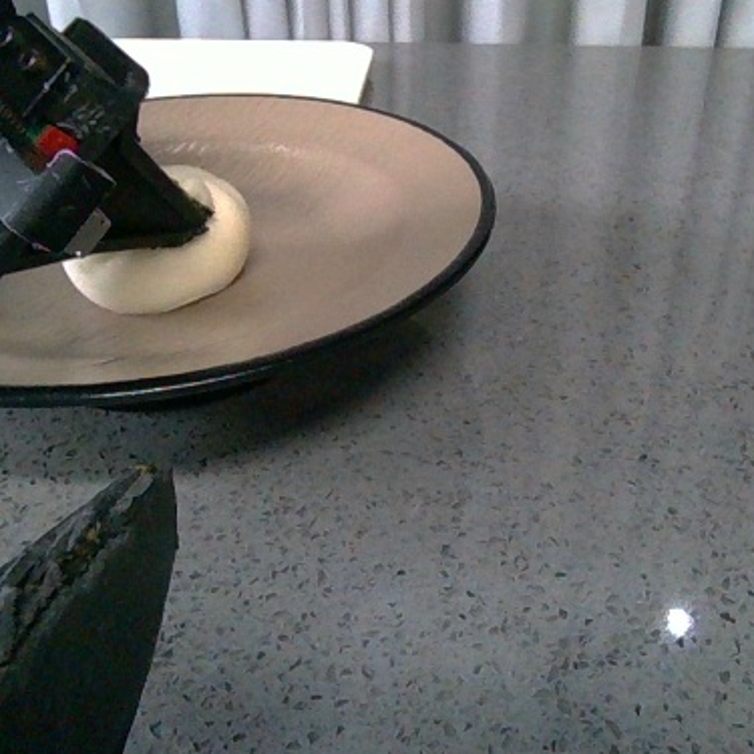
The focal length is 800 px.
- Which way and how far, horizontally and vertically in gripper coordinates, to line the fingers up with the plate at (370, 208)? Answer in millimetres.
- 26 millimetres to the left, then 48 millimetres down
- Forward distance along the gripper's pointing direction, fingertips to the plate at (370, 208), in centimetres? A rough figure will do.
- About 20 centimetres
